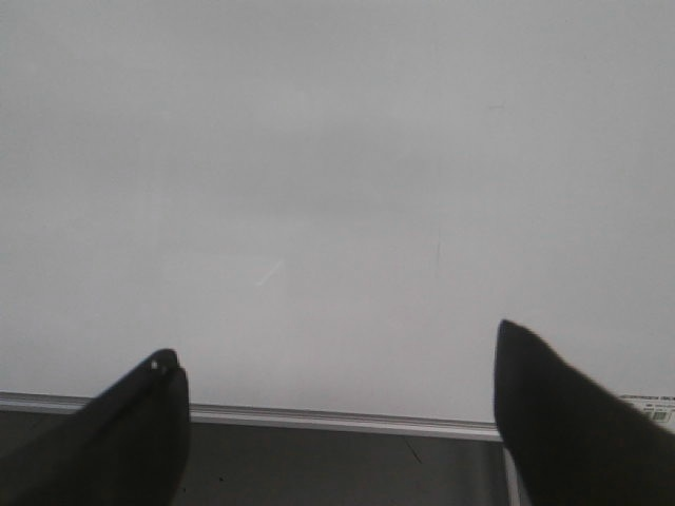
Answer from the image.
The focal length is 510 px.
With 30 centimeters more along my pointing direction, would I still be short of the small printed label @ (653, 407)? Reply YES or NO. NO
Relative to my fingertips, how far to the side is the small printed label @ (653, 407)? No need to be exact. 0.24 meters to the right, approximately.
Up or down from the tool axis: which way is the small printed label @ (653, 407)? It's down in the gripper's frame.
